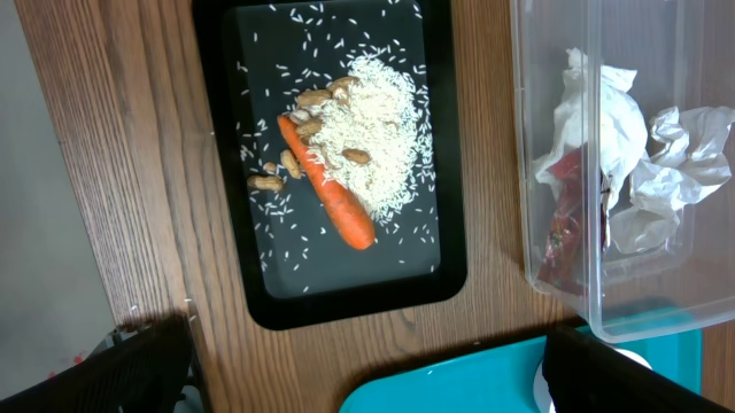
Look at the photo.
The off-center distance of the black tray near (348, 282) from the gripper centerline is 0.7 inches left.
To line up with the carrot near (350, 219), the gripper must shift left.
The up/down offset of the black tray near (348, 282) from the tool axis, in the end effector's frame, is 5.6 inches down.
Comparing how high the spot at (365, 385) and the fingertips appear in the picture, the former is lower.
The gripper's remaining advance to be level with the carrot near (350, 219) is 8.0 inches.
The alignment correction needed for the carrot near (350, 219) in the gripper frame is 0.6 inches left and 2.9 inches down.
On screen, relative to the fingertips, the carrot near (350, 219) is higher.
